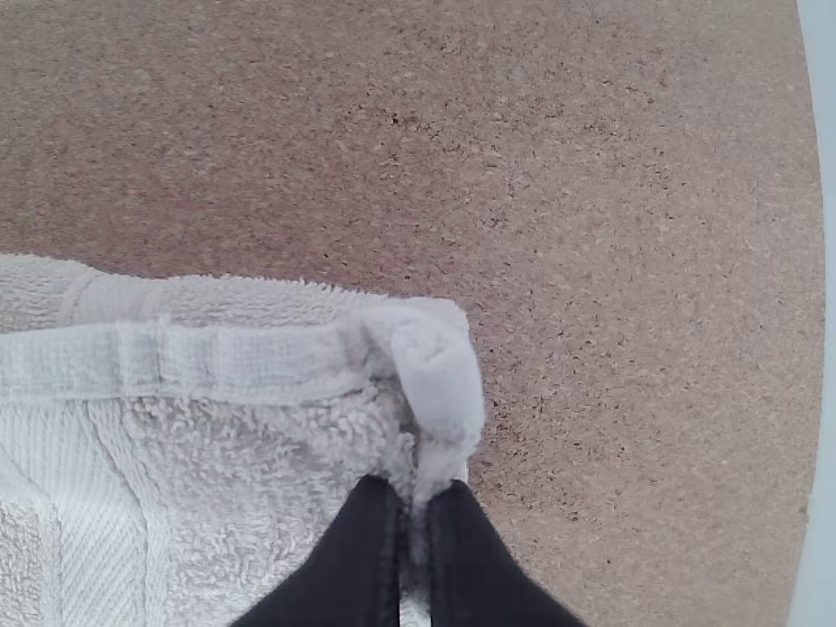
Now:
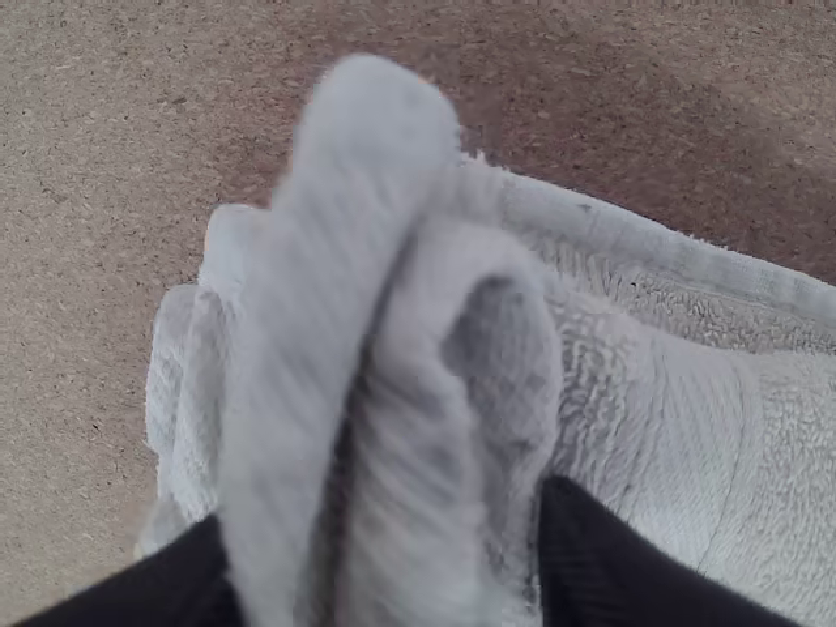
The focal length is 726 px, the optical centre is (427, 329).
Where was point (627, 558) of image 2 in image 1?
on the gripper
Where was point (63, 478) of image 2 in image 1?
out of view
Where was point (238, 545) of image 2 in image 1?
on the gripper
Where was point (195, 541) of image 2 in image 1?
on the gripper
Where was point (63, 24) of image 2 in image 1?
out of view
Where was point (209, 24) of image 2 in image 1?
out of view
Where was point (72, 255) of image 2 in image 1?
out of view
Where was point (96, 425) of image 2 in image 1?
out of view
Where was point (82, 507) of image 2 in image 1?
out of view
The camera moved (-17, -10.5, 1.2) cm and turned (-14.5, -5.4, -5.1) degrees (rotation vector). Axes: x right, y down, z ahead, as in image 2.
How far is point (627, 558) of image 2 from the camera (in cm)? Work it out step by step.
Match in image 1: it moves with the camera, so can't triangulate
Depth ~ 6.4 cm
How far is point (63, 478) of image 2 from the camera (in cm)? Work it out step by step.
Match in image 1: out of view, so can't triangulate
Depth ~ 15.0 cm
